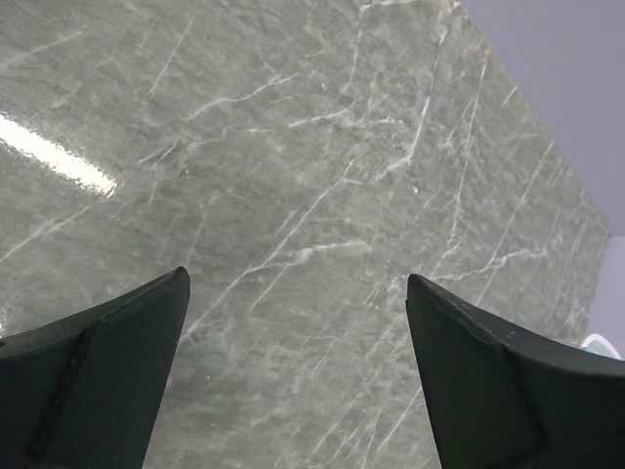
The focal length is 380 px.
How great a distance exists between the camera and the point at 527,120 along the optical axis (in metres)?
0.650

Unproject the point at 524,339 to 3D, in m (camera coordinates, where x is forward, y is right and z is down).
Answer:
(0.084, 0.047, 0.023)

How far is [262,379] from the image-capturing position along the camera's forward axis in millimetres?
369

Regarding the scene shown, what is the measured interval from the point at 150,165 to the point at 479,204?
1.522 feet

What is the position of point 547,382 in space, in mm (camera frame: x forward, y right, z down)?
(61, 38, 23)

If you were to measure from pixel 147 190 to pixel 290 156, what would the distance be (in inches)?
5.56

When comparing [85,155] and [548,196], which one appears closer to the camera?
[85,155]

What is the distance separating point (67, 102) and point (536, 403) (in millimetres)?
330

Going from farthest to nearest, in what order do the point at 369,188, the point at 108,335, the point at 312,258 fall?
the point at 369,188
the point at 312,258
the point at 108,335

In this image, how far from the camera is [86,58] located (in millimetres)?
284

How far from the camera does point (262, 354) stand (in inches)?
14.52

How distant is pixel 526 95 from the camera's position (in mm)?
641

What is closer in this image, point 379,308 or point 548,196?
point 379,308

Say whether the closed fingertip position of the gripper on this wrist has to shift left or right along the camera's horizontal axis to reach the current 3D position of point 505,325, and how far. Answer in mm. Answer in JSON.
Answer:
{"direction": "right", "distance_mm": 54}

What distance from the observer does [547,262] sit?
27.33 inches

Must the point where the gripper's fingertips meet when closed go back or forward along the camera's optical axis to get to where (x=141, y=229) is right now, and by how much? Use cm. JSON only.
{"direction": "forward", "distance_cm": 15.8}

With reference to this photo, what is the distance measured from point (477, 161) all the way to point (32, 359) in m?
0.596

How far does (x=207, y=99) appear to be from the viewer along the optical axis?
337 millimetres

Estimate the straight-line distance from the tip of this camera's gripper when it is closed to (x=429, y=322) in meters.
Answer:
0.053

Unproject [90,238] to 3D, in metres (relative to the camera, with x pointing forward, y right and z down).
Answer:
(0.287, -0.167, 0.001)

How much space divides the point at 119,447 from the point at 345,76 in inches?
16.14

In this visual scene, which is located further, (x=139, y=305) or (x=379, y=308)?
(x=379, y=308)

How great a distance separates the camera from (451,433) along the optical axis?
10.2 cm

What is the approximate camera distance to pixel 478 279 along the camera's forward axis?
571 mm

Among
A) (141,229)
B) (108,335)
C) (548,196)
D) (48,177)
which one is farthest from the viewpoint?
(548,196)

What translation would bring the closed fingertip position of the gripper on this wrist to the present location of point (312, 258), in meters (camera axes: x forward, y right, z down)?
(0.251, 0.007, 0.005)

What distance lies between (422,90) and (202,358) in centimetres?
41.5
